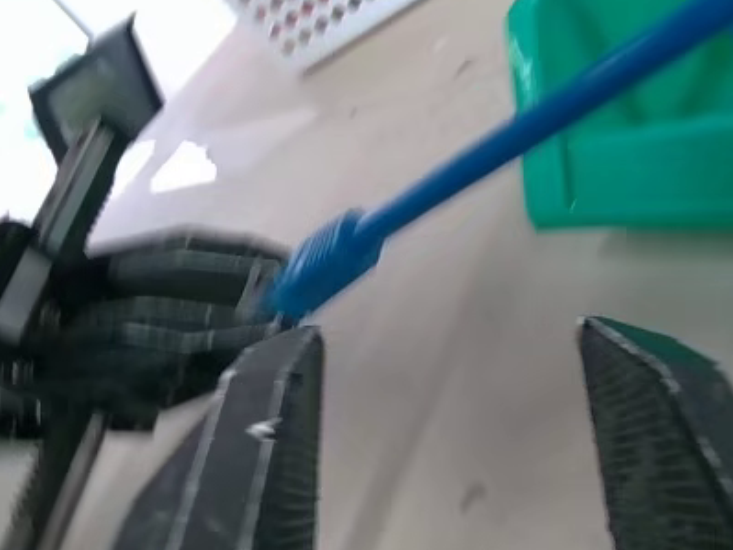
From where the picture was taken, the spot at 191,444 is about 7.1 cm away.
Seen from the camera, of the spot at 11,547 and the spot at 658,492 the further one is the spot at 11,547.
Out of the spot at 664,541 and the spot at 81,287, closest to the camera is the spot at 664,541.
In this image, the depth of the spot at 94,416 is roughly 18.6 cm.
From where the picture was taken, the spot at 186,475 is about 6.7 cm away.
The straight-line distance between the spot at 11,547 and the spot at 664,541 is 16.0 cm.
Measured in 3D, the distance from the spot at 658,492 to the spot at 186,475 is 4.7 cm.
